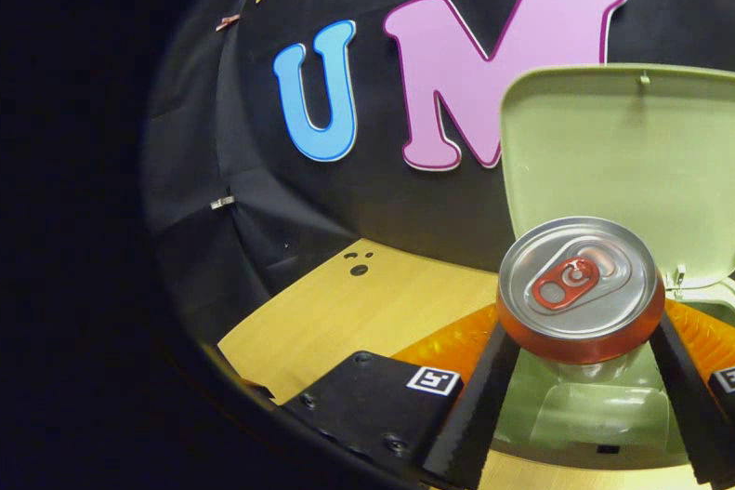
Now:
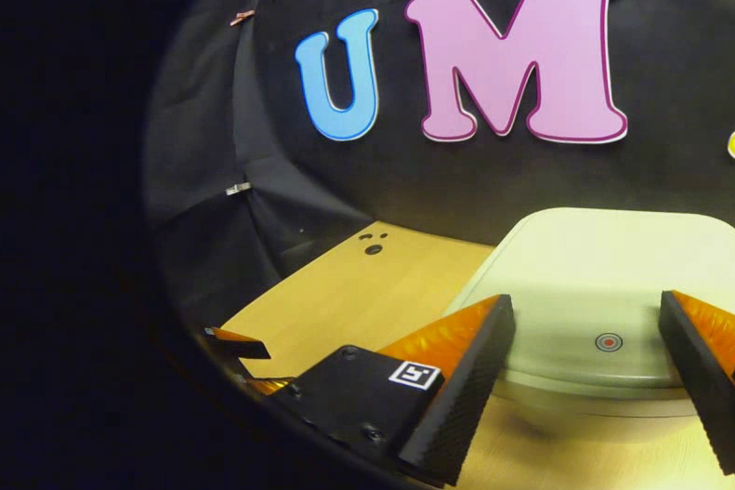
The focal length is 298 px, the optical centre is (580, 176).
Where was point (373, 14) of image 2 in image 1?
[350, 26]
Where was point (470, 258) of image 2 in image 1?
[459, 283]
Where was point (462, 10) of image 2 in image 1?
[444, 26]
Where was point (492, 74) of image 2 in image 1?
[476, 100]
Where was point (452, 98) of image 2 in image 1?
[433, 124]
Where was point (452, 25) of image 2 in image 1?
[434, 42]
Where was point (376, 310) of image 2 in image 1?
[365, 338]
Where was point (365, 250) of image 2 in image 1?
[351, 270]
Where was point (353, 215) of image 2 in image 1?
[338, 232]
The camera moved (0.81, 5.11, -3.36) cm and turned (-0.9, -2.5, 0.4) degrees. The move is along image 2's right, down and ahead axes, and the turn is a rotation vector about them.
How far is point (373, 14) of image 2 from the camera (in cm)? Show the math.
In image 1: (350, 26)
Lens distortion: too large to triangulate
Depth ≈ 36.4 cm
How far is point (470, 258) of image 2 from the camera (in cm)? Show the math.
In image 1: (459, 283)
Lens distortion: too large to triangulate
Depth ≈ 65.6 cm
